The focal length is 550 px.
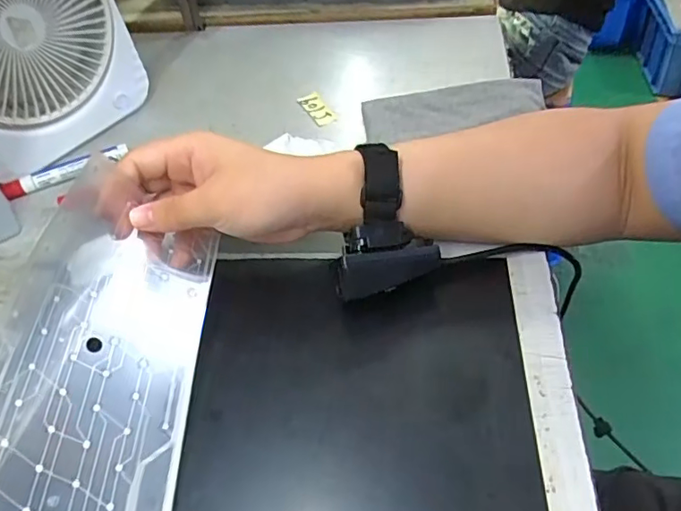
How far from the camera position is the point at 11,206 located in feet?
1.56

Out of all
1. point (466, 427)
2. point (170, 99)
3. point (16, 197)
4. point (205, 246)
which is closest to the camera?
point (466, 427)

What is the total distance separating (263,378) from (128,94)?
371 millimetres

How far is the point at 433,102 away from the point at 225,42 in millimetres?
292

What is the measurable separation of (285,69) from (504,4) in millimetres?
942

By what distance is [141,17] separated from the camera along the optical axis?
778 millimetres

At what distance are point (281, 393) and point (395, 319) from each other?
3.37 inches

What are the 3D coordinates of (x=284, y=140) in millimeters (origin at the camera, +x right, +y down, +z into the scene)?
(-54, -112, 528)

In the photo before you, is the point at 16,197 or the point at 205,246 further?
the point at 16,197

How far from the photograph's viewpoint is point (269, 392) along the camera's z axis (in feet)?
1.13

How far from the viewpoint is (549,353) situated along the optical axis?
347mm

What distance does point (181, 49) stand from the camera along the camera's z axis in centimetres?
68.5

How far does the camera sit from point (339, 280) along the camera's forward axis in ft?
1.18

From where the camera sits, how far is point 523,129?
394 mm

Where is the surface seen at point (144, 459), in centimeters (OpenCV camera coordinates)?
(-10.6, 11.0, 30.4)

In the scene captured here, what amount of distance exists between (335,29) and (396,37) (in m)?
0.08

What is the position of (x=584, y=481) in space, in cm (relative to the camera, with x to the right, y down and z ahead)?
(12.7, 11.7, 29.5)

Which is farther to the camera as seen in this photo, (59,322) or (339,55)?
(339,55)

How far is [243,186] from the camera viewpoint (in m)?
0.33

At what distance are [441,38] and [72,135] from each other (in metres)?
0.48

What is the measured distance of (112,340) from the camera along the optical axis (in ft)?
1.04

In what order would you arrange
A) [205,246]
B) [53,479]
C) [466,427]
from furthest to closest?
1. [205,246]
2. [466,427]
3. [53,479]

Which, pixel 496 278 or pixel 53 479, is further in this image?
pixel 496 278
